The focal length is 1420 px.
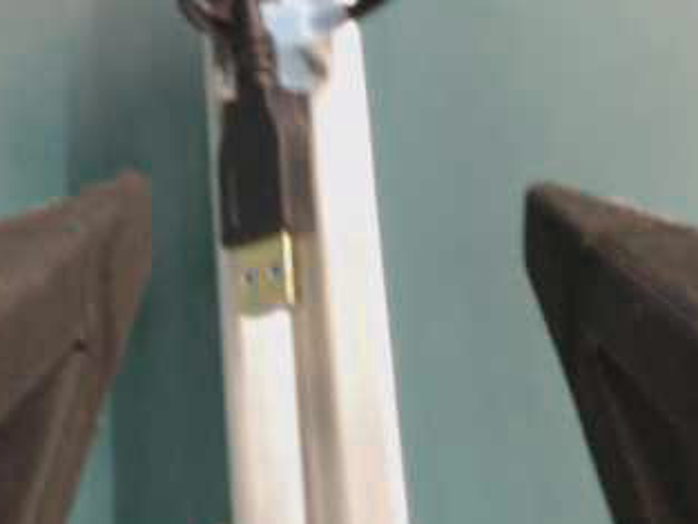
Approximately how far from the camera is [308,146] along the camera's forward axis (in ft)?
0.81

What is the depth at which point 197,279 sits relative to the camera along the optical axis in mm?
280

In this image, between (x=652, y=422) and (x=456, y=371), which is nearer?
(x=652, y=422)

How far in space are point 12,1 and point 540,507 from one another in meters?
0.15

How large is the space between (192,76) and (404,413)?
0.268ft

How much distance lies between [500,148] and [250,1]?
72 millimetres

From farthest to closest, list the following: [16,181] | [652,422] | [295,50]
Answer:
[16,181], [295,50], [652,422]

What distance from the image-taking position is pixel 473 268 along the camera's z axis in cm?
28.7

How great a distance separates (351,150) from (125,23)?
0.213 feet

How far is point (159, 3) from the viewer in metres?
0.30

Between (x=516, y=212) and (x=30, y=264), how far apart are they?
0.617 ft

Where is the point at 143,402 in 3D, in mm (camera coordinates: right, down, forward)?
(-39, 27, 272)

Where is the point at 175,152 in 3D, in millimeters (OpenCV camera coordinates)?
(-35, -22, 287)

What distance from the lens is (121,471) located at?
0.876ft

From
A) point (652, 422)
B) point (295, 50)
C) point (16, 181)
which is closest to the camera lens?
point (652, 422)

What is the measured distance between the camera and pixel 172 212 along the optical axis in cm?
28.3

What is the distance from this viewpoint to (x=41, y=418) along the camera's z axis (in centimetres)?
12.8

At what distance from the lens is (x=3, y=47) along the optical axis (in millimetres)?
290

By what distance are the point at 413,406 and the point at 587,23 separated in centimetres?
9.3

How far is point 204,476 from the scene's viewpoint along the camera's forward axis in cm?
26.9

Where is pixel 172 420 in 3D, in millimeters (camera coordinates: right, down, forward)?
(-33, 30, 271)

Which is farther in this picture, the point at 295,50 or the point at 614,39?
the point at 614,39

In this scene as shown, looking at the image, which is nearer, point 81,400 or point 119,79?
point 81,400
